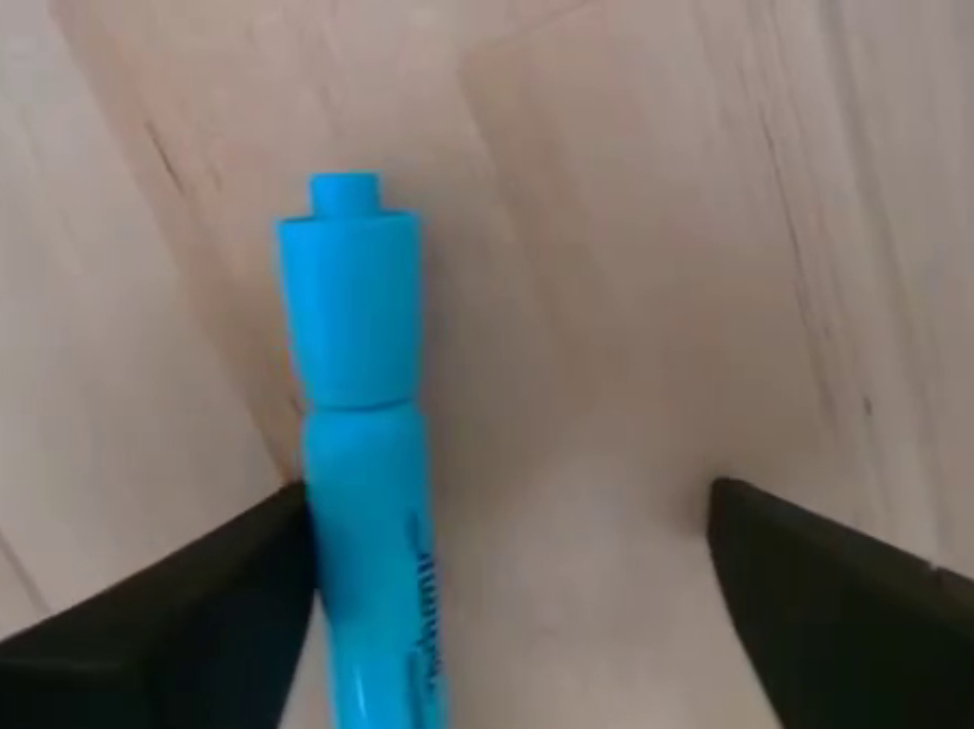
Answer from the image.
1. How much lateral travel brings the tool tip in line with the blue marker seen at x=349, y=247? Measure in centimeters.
2.3cm left
